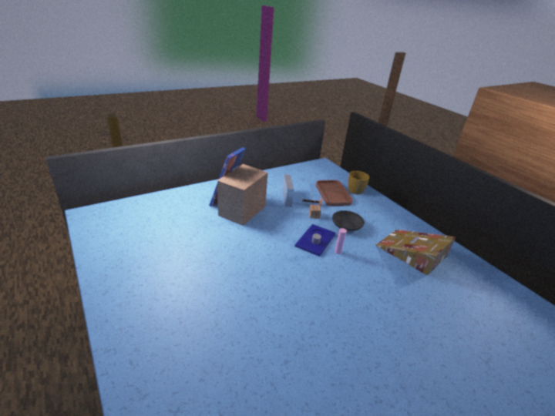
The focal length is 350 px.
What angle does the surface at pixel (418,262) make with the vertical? 0 degrees
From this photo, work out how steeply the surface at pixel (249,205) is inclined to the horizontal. 90 degrees
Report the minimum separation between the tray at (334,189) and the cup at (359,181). 1.4 centimeters
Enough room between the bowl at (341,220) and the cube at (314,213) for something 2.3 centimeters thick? yep
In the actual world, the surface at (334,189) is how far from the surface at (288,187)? 23.3 centimeters
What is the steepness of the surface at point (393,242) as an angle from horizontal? 23 degrees
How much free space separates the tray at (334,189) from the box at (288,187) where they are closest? 11.5 centimeters
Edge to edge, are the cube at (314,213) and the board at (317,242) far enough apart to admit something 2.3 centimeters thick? yep
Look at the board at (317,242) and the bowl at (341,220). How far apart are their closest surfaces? 1.9 centimeters
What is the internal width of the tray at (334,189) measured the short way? 9.0 centimeters
